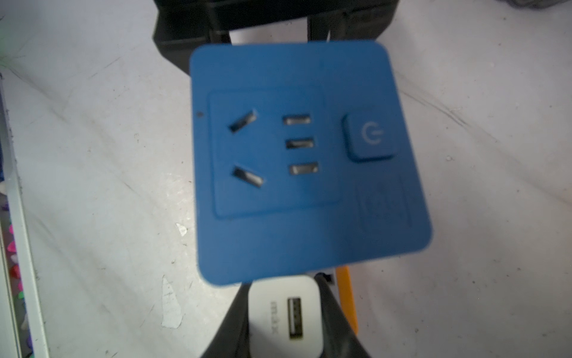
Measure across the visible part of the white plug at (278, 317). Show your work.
True span ≈ 2.7 cm
Edges: (248, 318), (322, 316)
Apparent span = sqrt((322 - 248)^2 + (318 - 316)^2) = 74 px
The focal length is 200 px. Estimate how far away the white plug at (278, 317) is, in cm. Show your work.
Depth = focal length * true span / apparent span = 200 * 2.7 / 74 = 7.3 cm
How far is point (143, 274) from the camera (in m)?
0.13
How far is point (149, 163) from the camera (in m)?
0.14
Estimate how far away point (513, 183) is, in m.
0.14
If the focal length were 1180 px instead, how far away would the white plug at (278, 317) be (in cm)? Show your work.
Depth = focal length * true span / apparent span = 1180 * 2.7 / 74 = 43.1 cm
